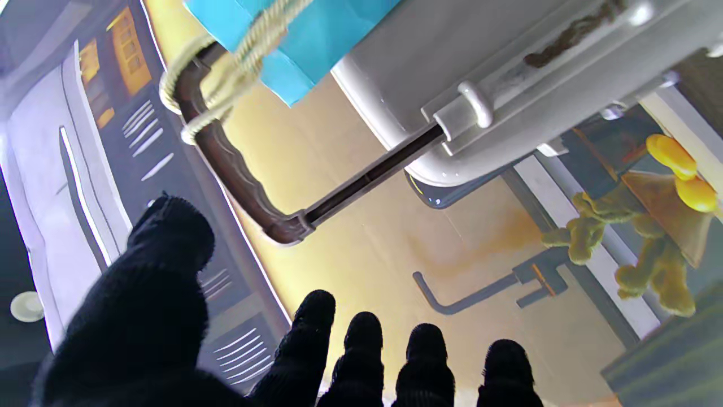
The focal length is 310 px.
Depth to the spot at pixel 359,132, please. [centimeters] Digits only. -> 42.4
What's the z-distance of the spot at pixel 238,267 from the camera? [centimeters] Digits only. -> 45.8
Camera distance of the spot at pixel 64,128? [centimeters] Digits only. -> 60.9
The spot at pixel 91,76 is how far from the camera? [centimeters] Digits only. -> 59.5
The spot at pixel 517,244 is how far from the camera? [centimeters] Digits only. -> 34.2
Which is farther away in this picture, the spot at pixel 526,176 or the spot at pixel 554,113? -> spot at pixel 526,176
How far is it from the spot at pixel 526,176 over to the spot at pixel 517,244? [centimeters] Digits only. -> 7.6
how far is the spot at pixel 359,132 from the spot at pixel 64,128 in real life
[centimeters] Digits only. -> 61.7
